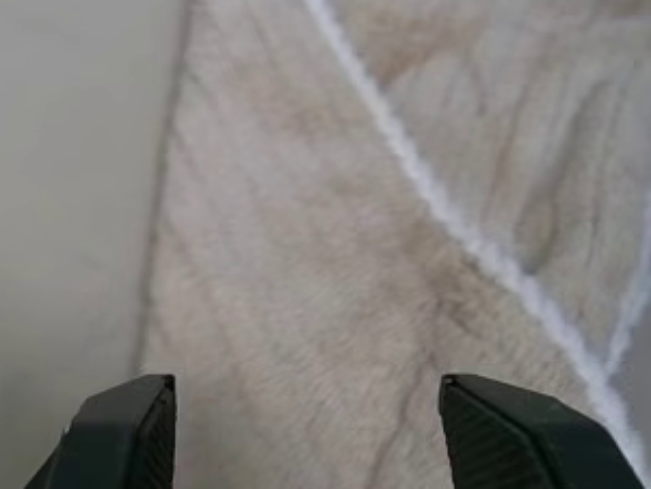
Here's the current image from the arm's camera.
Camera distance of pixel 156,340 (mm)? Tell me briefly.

Looking through the camera, pixel 156,340 is about 167mm away.

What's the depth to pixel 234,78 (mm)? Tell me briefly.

The camera is separated from pixel 234,78 by 222mm.

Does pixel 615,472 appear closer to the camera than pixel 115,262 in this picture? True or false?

true

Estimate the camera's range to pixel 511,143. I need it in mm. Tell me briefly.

The estimated depth of pixel 511,143 from the camera is 218mm.

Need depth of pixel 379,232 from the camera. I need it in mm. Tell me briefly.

The distance between the lens and pixel 379,232 is 193mm.

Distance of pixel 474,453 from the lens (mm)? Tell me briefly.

The depth of pixel 474,453 is 91mm.

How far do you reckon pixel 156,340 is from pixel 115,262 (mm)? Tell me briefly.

The distance from pixel 156,340 to pixel 115,262 is 24mm.

